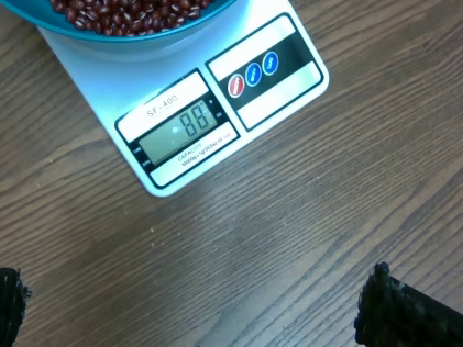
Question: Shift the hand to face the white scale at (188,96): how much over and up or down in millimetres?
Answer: Left 6 millimeters and up 7 millimeters

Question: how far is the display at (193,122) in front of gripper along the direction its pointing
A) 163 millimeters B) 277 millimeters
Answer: A

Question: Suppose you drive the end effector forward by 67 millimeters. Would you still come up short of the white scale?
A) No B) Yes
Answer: B

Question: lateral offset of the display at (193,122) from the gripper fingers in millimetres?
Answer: Left 3 millimeters

